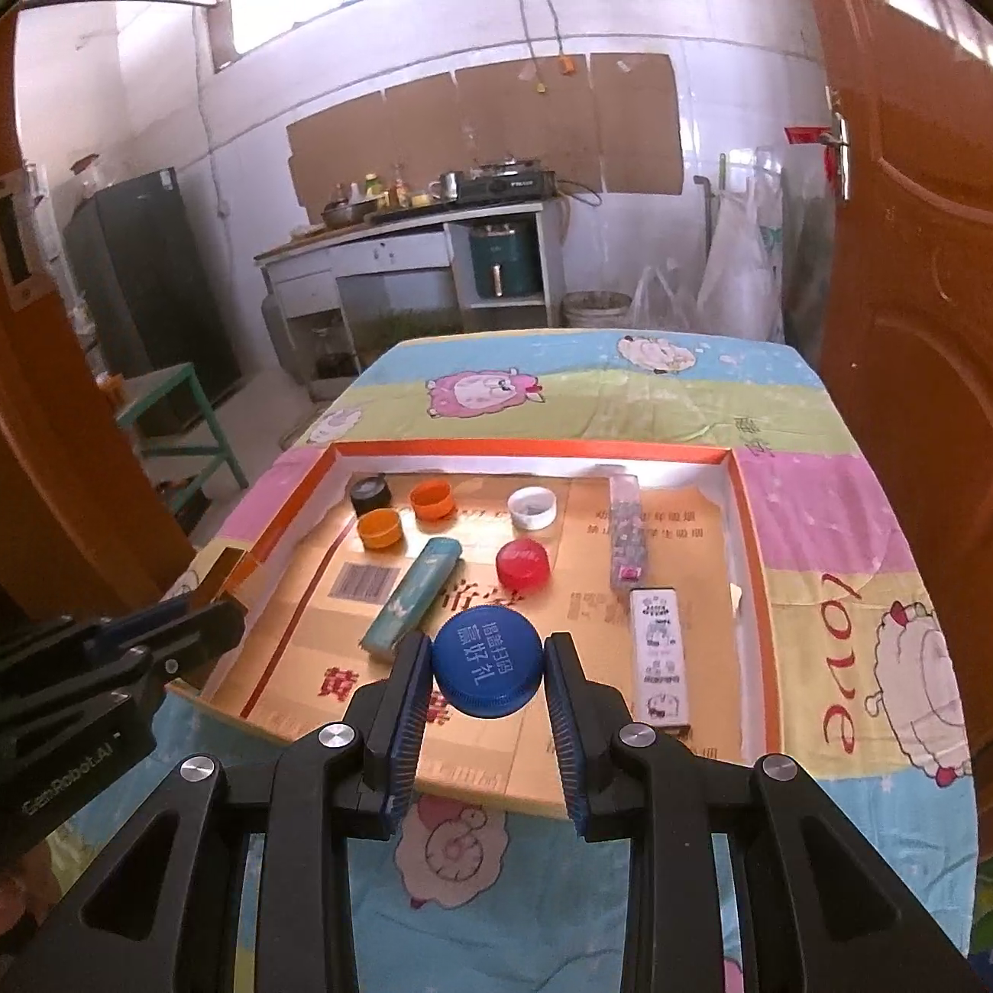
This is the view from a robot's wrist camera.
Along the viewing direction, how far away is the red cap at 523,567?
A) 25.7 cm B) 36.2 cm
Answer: A
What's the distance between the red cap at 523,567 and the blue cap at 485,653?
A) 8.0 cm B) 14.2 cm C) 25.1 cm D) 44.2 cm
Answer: B
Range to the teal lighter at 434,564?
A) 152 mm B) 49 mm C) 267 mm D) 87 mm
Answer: C
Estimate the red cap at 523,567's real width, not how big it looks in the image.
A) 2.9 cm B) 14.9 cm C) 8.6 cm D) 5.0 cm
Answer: A
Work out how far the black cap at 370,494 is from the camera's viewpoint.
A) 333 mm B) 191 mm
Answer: A
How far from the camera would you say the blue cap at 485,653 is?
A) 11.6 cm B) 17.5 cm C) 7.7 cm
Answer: A
